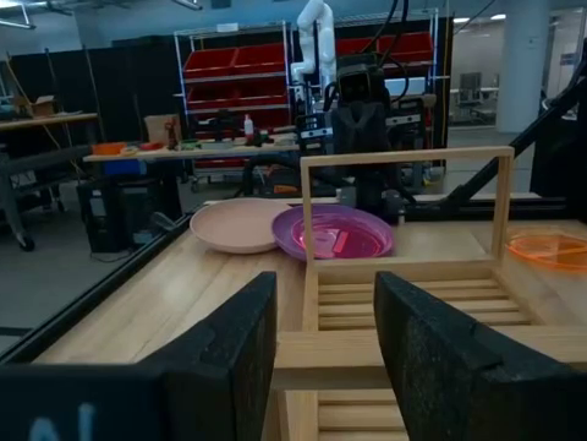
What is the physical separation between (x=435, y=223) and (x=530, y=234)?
0.500 ft

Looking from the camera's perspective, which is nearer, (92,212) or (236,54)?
(92,212)

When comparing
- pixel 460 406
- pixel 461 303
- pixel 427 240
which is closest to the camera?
pixel 460 406

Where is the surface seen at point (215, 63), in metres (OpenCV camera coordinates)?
(-0.754, -1.526, 3.854)

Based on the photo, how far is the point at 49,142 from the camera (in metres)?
3.73

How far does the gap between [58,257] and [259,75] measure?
2328 millimetres

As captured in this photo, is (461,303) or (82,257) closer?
(461,303)

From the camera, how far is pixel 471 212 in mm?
732

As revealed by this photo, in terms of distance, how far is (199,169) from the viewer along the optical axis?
4.66 metres

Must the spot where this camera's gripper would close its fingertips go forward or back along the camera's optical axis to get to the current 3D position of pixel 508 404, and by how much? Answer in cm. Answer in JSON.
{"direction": "back", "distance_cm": 5.7}

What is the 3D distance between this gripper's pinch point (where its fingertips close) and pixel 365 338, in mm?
43

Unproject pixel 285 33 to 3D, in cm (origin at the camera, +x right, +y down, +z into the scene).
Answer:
(-7.4, -172.5, 366.5)

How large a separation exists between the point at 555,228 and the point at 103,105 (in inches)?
179.43

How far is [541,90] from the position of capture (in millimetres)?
3864

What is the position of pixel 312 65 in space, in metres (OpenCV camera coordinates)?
(0.116, -0.945, 2.423)

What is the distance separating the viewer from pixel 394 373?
91 mm

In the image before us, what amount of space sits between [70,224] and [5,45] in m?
2.25

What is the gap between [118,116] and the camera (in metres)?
4.27

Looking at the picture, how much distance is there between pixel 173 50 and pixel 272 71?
1215 mm

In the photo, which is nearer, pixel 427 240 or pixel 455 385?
pixel 455 385

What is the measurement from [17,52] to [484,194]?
5329 mm

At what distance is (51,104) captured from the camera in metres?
3.70

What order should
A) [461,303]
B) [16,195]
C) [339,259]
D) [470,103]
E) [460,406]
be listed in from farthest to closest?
[470,103]
[16,195]
[339,259]
[461,303]
[460,406]

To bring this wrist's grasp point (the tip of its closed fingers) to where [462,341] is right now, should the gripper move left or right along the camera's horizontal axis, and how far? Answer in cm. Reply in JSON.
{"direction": "right", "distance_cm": 1.8}

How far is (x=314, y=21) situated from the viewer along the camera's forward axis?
7.805 ft

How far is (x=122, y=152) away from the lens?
3.11 meters

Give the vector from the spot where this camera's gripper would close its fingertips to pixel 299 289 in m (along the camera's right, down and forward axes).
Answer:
(-0.004, 0.071, 0.415)
